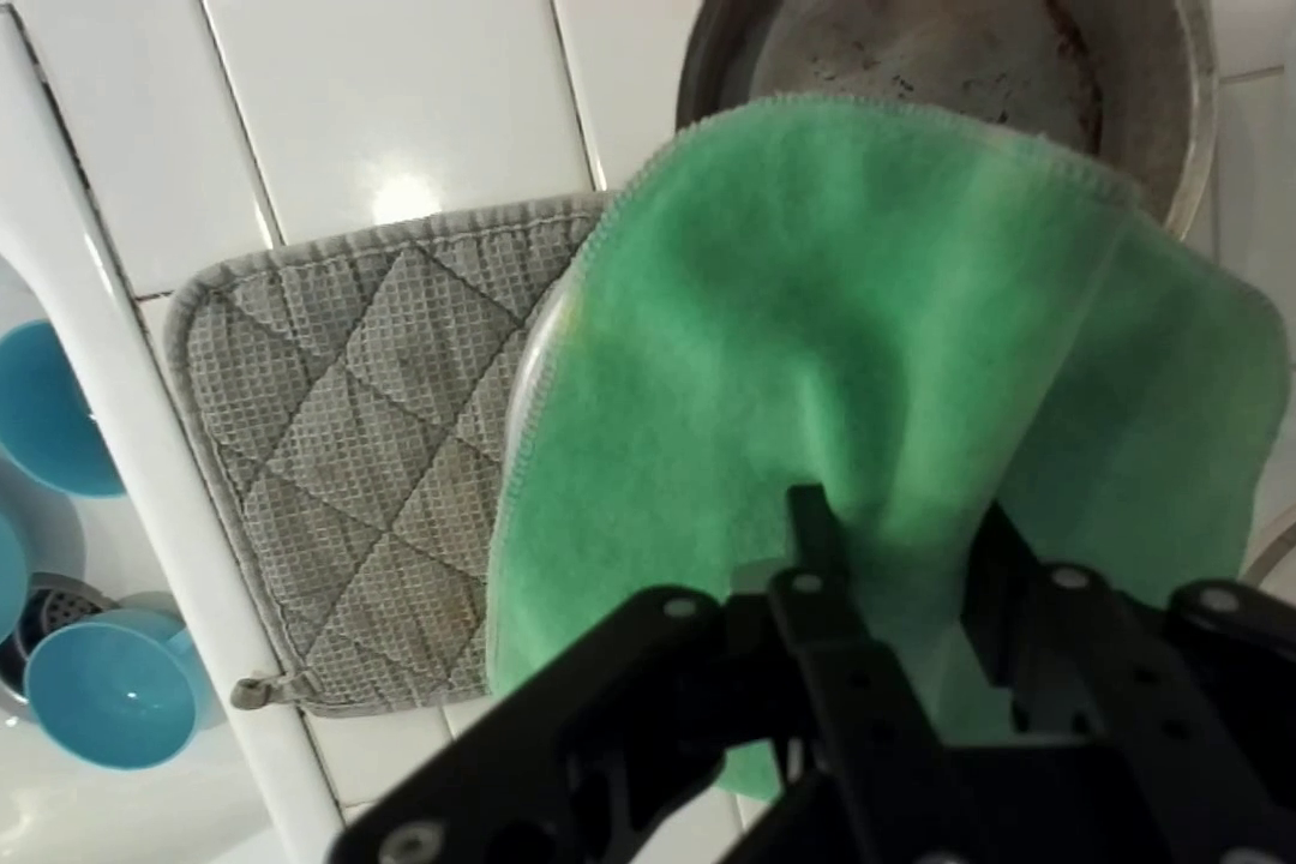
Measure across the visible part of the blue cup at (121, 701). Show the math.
Actual size ≈ 9.7 cm
Edge pixels: (89, 619), (148, 767)
Apparent size = √((148 - 89)² + (767 - 619)²) = 159 px
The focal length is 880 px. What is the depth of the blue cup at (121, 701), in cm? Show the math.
Depth = focal length · actual size / apparent size = 880 · 9.7 / 159 = 53.7 cm
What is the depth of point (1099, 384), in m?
0.15
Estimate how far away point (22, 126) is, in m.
0.29
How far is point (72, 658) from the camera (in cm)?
52.2
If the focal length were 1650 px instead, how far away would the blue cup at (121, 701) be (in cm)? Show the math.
Depth = focal length · actual size / apparent size = 1650 · 9.7 / 159 = 100.7 cm
